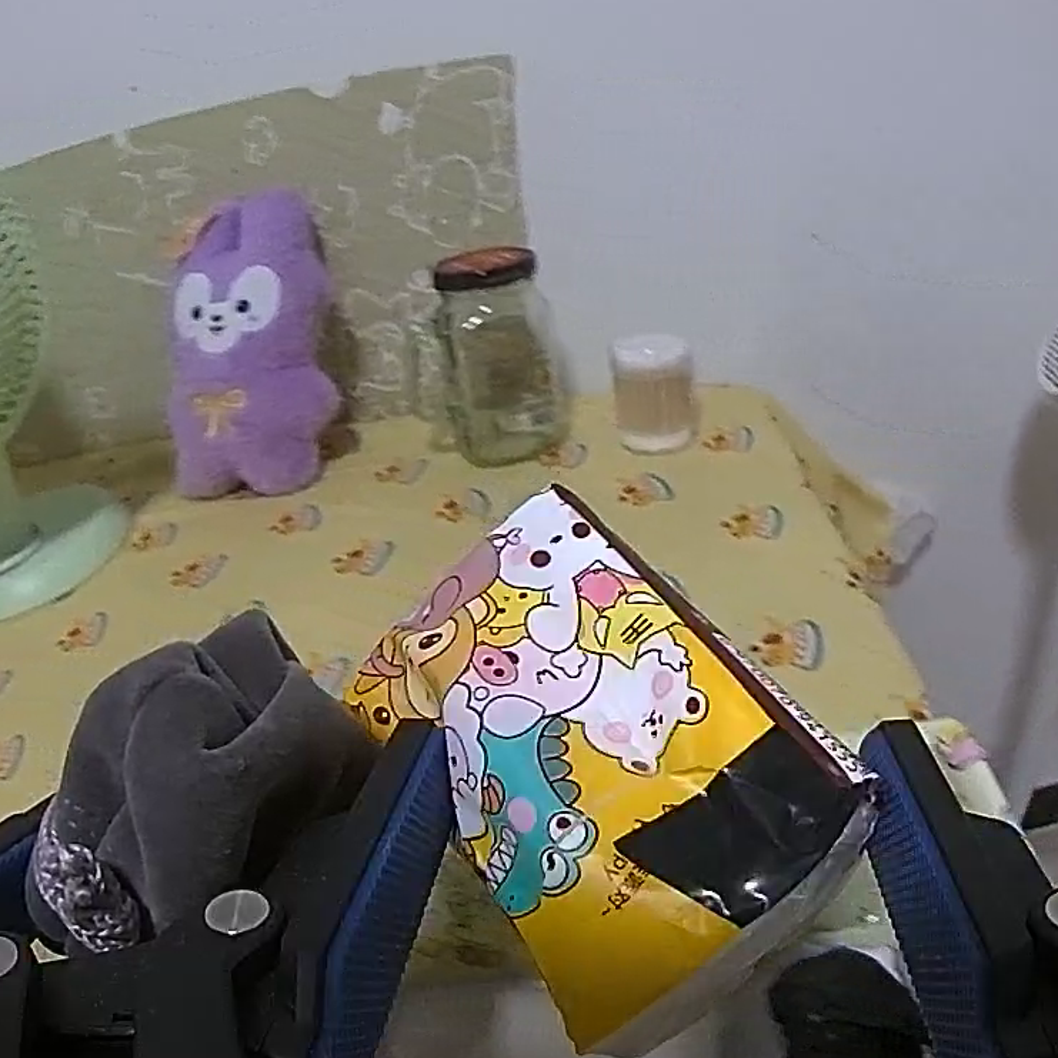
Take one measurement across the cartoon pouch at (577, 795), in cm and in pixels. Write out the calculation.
True size ≈ 4.4 cm
Opposite edges: (487, 883), (730, 648)
Size in pixels = sqrt((730 - 487)^2 + (883 - 648)^2) = 338 px
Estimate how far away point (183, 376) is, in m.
0.568
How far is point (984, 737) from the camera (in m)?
0.983
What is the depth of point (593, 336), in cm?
69.6
